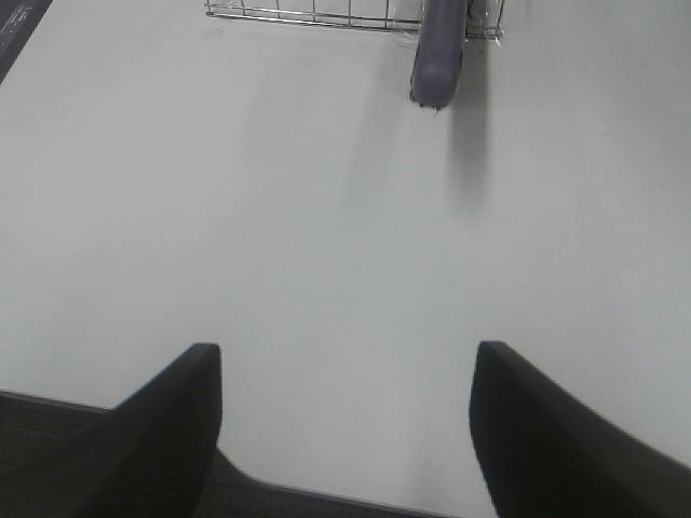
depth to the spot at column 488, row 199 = 16.8 inches.
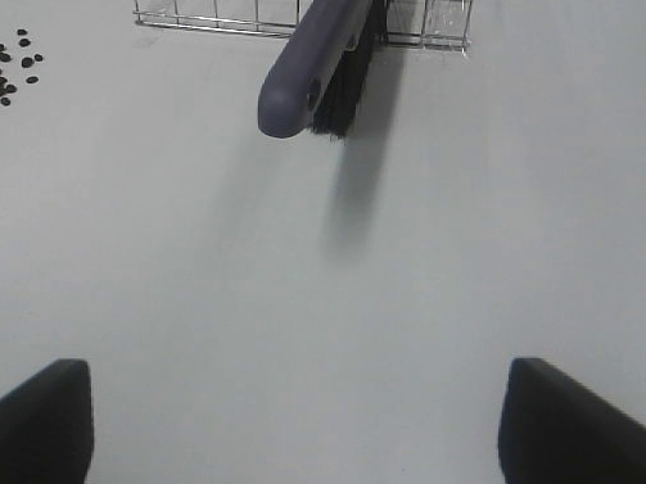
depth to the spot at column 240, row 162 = 18.8 inches.
